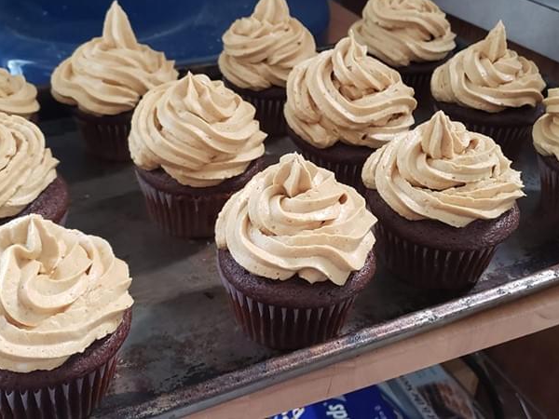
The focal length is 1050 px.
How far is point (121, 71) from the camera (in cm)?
56.8
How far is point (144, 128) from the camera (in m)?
0.515
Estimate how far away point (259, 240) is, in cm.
43.5
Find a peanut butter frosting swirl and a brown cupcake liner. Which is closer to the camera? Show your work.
Peanut butter frosting swirl: pixel (27, 296), depth ≈ 38.9 cm
Brown cupcake liner: pixel (286, 320), depth ≈ 44.1 cm
Compare the depths: 38.9 < 44.1
Closer to the camera: peanut butter frosting swirl
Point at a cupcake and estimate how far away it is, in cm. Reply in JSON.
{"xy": [293, 252], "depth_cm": 42.7}
